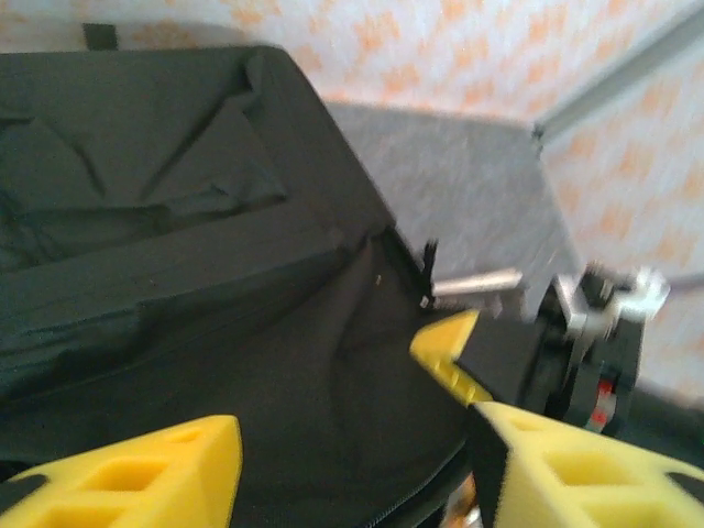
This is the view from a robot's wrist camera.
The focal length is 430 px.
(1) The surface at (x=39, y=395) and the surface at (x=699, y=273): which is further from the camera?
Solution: The surface at (x=699, y=273).
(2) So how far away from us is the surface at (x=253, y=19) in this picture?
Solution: About 422 millimeters.
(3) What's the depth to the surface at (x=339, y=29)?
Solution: About 460 millimeters.
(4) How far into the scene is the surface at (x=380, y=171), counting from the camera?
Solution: About 544 millimeters.
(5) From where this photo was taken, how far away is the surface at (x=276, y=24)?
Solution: About 434 millimeters.
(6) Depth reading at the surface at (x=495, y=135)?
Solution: About 678 millimeters.
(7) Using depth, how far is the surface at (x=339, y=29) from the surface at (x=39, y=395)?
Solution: About 426 millimeters.
